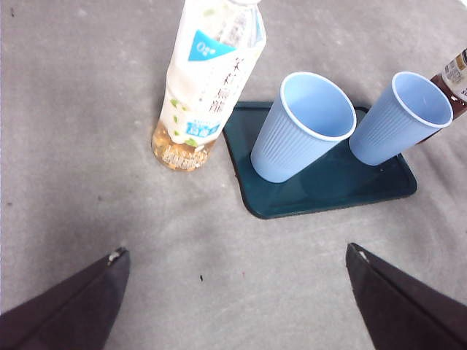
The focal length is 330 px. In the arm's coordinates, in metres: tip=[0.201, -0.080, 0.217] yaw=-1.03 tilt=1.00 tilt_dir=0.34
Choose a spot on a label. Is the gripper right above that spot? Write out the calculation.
Label: at (454, 72)
Going straight down, the gripper lands at: (169, 342)
Offset right in the picture ≈ 0.309 m
Offset up in the picture ≈ 0.307 m
Picture right, in the arm's axes = (cos(yaw), sin(yaw)) = (cos(-1.03), sin(-1.03)) = (0.515, -0.857)
Picture up, in the arm's axes = (-sin(yaw), cos(yaw)) = (0.857, 0.515)
Move = offset right × picture right + offset up × picture up = 0.309 × (0.515, -0.857) + 0.307 × (0.857, 0.515) = (0.422, -0.107) m
Target = tip + move = (0.201, -0.080) + (0.422, -0.107) = (0.623, -0.187) m
Length of the move = √(0.422² + (-0.107)²) = 0.435 m
Lined up (within 0.02 m)? 0.435 ≥ 0.02, so no
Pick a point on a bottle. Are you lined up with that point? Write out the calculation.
Bottle: at (221, 36)
Going straight down, the gripper lands at: (169, 342)
Offset right in the picture ≈ -0.007 m (as if seen from straight overhead; perspective puts the point's pixel right of the landing spot)
Offset up in the picture ≈ 0.170 m
Picture right, in the arm's axes = (cos(yaw), sin(yaw)) = (cos(-1.03), sin(-1.03)) = (0.515, -0.857)
Picture up, in the arm's axes = (-sin(yaw), cos(yaw)) = (0.857, 0.515)
Move = offset right × picture right + offset up × picture up = -0.007 × (0.515, -0.857) + 0.170 × (0.857, 0.515) = (0.142, 0.094) m
Target = tip + move = (0.201, -0.080) + (0.142, 0.094) = (0.343, 0.014) m
Length of the move = √(0.142² + 0.094²) = 0.170 m
Lined up (within 0.02 m)? 0.170 ≥ 0.02, so no
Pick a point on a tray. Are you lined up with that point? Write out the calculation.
Tray: at (338, 181)
Going straight down, the gripper lands at: (169, 342)
Offset right in the picture ≈ 0.189 m
Offset up in the picture ≈ 0.191 m
Picture right, in the arm's axes = (cos(yaw), sin(yaw)) = (cos(-1.03), sin(-1.03)) = (0.515, -0.857)
Picture up, in the arm's axes = (-sin(yaw), cos(yaw)) = (0.857, 0.515)
Move = offset right × picture right + offset up × picture up = 0.189 × (0.515, -0.857) + 0.191 × (0.857, 0.515) = (0.261, -0.064) m
Target = tip + move = (0.201, -0.080) + (0.261, -0.064) = (0.462, -0.144) m
Length of the move = √(0.261² + (-0.064)²) = 0.269 m
Lined up (within 0.02 m)? 0.269 ≥ 0.02, so no
